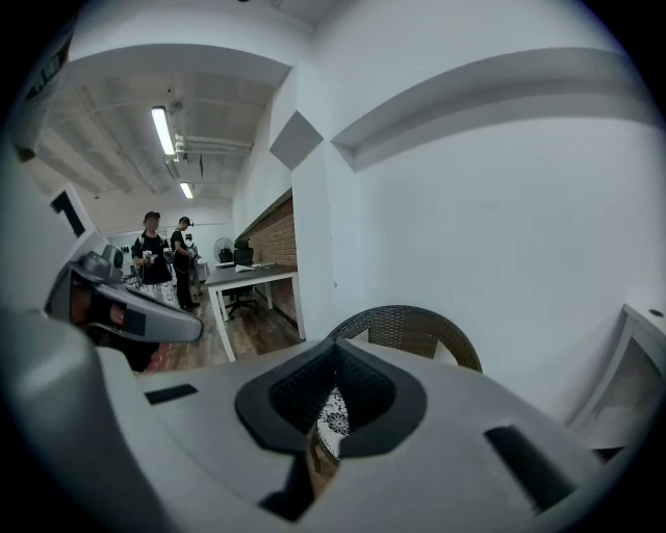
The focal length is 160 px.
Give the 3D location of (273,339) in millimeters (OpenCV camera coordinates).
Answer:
(-665, 840, 1507)

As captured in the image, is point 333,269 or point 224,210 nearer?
point 333,269

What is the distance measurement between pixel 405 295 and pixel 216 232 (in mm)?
6429

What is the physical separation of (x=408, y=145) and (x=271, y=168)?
4.885 feet

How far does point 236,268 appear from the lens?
1.45m

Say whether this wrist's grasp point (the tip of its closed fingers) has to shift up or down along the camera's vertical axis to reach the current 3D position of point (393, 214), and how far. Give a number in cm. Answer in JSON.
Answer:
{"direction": "up", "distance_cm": 26.0}

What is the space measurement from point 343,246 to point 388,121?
0.63 metres

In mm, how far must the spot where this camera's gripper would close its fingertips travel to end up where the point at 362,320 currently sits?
569

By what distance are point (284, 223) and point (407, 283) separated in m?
1.44

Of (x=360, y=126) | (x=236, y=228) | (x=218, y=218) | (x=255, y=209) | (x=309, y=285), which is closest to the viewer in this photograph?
(x=360, y=126)

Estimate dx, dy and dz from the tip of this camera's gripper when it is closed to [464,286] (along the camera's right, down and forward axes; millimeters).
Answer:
(468, 37, 354)

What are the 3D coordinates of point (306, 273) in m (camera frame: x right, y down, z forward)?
(-0.179, 0.073, 0.956)

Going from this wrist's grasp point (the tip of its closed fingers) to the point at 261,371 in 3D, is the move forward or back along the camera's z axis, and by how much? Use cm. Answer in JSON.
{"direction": "back", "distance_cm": 5.1}

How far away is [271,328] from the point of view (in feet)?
5.71

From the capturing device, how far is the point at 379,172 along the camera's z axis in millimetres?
677

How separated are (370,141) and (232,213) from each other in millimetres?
5800

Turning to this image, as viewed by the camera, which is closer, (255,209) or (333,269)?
(333,269)

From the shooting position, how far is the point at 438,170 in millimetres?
476

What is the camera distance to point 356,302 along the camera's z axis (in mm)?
823

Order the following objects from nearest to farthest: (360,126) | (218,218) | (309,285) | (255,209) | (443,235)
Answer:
1. (443,235)
2. (360,126)
3. (309,285)
4. (255,209)
5. (218,218)

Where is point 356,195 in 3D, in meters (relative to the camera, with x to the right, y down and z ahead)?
(0.113, -0.357, 0.798)

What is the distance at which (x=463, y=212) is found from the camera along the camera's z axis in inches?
17.28

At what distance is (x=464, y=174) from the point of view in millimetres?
409

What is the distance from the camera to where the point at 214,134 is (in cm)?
198.2

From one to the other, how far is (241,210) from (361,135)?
132.62 inches

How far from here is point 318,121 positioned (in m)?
0.64

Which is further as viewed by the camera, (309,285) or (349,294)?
(309,285)
